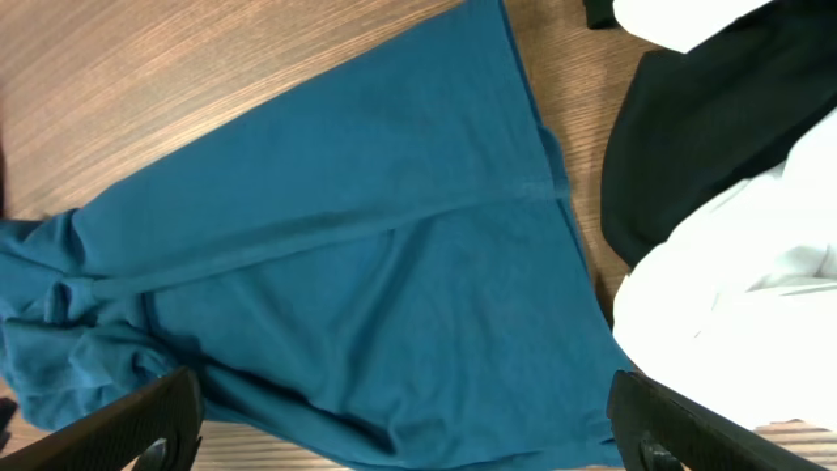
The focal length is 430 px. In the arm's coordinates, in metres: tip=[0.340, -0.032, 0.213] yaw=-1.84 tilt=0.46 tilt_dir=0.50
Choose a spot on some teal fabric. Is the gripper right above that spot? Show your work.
Teal fabric: at (332, 259)
Where the gripper would land: (517, 253)
Gap right in the image ≈ -0.152 m
Gap up in the image ≈ -0.015 m
Image right, in the arm's axes = (cos(yaw), sin(yaw)) = (cos(-1.84), sin(-1.84)) = (-0.266, -0.964)
Image up, in the arm's axes = (-sin(yaw), cos(yaw)) = (0.964, -0.266)
Move = gap right × image right + gap up × image up = -0.152 × (-0.266, -0.964) + (-0.015) × (0.964, -0.266) = (0.026, 0.151) m
New position = tip + move = (0.340, -0.032) + (0.026, 0.151) = (0.366, 0.119) m
Distance to move = √(0.026² + 0.151²) = 0.153 m
Lined up (within 0.02 m)? 0.153 ≥ 0.02, so no
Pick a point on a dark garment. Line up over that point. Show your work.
Dark garment: at (725, 102)
Where the gripper would land: (517, 253)
Gap right in the image ≈ 0.108 m
Gap up in the image ≈ 0.091 m
Image right, in the arm's axes = (cos(yaw), sin(yaw)) = (cos(-1.84), sin(-1.84)) = (-0.266, -0.964)
Image up, in the arm's axes = (-sin(yaw), cos(yaw)) = (0.964, -0.266)
Move = gap right × image right + gap up × image up = 0.108 × (-0.266, -0.964) + 0.091 × (0.964, -0.266) = (0.059, -0.128) m
New position = tip + move = (0.340, -0.032) + (0.059, -0.128) = (0.399, -0.160) m
Distance to move = √(0.059² + (-0.128)²) = 0.141 m
Already lined up (within 0.02 m)? 0.141 ≥ 0.02, so no
